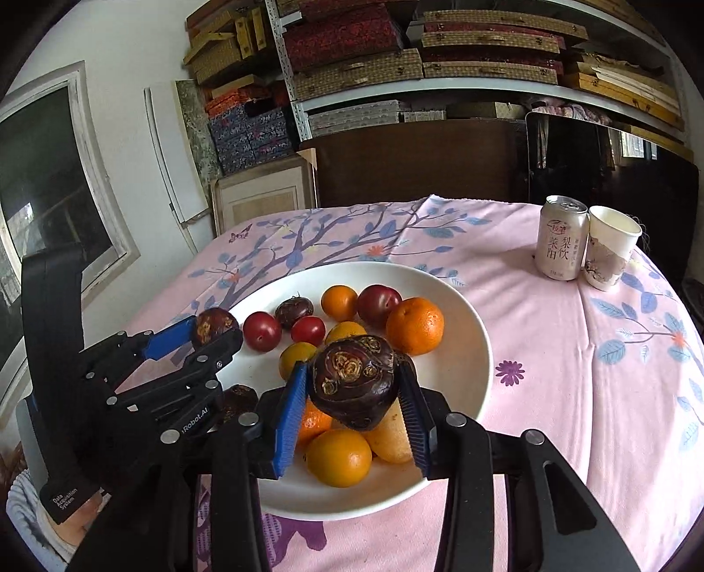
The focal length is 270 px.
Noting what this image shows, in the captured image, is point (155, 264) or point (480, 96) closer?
point (480, 96)

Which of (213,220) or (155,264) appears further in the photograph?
(213,220)

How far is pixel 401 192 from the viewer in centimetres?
100.7

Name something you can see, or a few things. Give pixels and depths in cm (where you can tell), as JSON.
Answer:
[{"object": "paper cup", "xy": [612, 253]}, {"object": "pink printed tablecloth", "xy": [572, 352], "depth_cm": 17.8}, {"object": "yellow fruit", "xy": [392, 436], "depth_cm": 13.7}, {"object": "drink can", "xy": [561, 240], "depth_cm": 22.5}]

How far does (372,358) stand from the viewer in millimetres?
114

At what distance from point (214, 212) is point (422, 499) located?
152.1 cm

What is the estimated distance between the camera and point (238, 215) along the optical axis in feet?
4.10

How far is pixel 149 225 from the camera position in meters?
1.01

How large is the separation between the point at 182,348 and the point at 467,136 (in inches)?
40.99

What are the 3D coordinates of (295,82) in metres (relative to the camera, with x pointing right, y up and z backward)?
(-0.244, 0.916, -0.848)

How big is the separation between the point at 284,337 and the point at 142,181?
129.4 centimetres

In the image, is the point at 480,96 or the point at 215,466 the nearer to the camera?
the point at 215,466

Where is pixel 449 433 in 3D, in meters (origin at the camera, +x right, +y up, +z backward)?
(0.028, -0.039, -0.070)

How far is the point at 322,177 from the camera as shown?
42.44 inches

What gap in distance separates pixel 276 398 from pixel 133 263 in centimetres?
133.5

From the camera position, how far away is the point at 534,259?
28.4 cm

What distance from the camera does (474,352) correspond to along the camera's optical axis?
0.596 ft

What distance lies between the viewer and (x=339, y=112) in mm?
941
